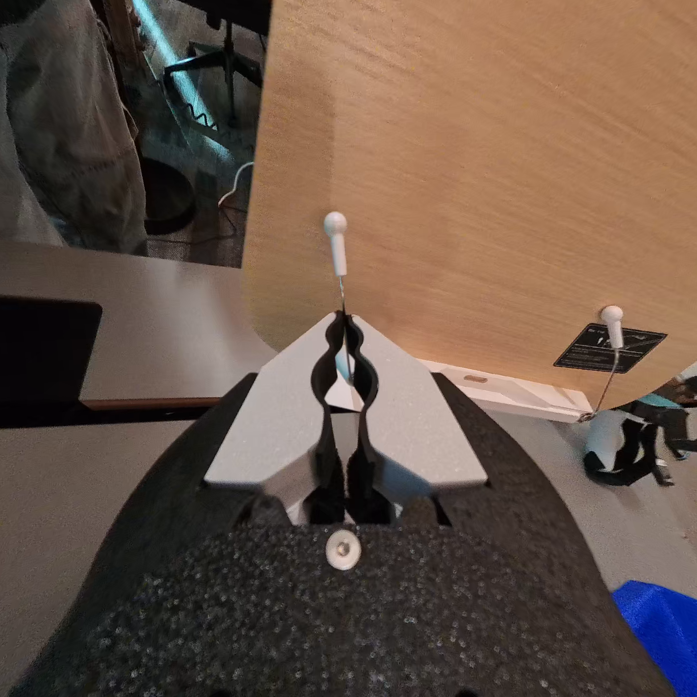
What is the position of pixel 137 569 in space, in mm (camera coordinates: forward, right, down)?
(51, -37, 38)

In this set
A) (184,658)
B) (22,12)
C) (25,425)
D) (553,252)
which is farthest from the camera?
(22,12)

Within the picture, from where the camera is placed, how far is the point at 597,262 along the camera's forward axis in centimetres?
16.6

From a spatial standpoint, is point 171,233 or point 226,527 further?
point 171,233

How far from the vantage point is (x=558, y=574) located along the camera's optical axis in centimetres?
5.0

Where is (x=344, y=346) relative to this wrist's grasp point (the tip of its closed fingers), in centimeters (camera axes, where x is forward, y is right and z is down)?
(2.0, -0.1, 1.4)

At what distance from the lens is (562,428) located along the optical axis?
40.6 centimetres

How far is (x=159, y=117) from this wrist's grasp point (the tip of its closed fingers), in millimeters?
2077

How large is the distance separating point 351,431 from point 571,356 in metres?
0.201

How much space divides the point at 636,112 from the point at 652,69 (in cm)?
1.3

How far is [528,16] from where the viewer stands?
0.331 ft

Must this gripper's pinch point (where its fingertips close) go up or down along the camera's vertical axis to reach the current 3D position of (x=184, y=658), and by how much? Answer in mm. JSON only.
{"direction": "down", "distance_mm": 56}

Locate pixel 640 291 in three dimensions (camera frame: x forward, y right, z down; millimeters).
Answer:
(182, 182, -35)

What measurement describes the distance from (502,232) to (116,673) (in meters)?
0.187

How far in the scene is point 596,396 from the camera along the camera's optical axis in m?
0.249

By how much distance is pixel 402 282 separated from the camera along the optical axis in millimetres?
164

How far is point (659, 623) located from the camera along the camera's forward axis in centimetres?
28.0

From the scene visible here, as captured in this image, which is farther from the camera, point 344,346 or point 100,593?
point 344,346

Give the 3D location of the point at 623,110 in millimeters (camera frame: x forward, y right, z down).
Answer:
(120, 113, -98)

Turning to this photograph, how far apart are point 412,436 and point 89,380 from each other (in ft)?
0.960

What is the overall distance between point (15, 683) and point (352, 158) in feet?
1.114

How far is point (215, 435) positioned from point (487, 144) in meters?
0.152

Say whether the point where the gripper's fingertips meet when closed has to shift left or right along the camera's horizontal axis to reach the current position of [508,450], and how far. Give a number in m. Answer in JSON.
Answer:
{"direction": "right", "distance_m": 0.039}

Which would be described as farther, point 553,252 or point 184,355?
point 184,355

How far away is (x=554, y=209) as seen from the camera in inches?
5.69

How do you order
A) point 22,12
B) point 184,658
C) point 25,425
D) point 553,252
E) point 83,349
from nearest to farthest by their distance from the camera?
point 184,658 < point 553,252 < point 25,425 < point 83,349 < point 22,12

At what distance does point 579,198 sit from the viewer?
14.2 centimetres
